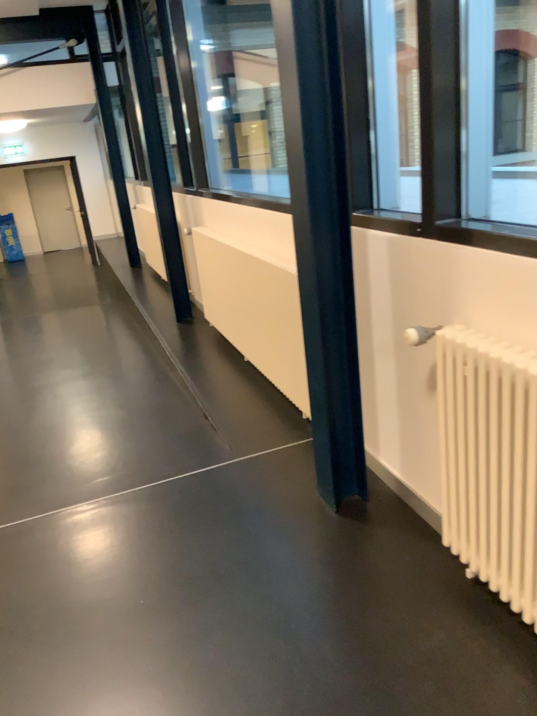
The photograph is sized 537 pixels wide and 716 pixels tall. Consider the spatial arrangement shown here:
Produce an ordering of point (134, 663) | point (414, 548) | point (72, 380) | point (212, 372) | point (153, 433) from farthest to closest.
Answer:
1. point (72, 380)
2. point (212, 372)
3. point (153, 433)
4. point (414, 548)
5. point (134, 663)

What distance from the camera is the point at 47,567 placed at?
2219 mm

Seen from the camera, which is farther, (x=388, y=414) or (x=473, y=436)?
(x=388, y=414)

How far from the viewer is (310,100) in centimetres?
193

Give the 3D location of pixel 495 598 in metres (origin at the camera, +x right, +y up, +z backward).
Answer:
(0.70, -0.76, -1.81)

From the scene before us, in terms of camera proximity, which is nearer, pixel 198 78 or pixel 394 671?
pixel 394 671

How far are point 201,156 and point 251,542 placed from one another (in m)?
3.41

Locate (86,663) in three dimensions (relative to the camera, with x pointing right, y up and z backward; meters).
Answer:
(-0.54, -0.94, -1.77)

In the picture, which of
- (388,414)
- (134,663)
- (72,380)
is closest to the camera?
(134,663)

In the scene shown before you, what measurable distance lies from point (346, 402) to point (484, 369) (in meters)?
0.72

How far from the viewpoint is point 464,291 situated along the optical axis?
1723 millimetres

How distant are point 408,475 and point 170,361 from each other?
254 cm

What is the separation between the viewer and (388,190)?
7.40 ft

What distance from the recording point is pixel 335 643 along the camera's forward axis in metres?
1.74

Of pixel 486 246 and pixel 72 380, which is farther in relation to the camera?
pixel 72 380

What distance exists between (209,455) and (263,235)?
123 centimetres

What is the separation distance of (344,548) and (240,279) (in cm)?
192

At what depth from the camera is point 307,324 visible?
214cm

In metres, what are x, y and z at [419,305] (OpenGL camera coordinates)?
(0.51, 0.15, -1.98)

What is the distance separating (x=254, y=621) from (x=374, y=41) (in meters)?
2.04

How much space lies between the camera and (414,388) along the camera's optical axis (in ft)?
7.02

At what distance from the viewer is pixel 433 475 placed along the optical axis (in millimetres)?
2107

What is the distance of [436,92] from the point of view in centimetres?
176
